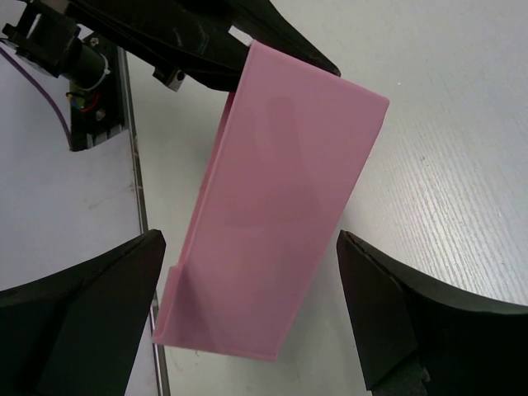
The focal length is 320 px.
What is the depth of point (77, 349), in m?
0.082
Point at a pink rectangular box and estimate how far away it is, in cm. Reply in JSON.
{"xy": [299, 128], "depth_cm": 15.0}
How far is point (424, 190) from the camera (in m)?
0.317
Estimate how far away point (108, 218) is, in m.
0.460
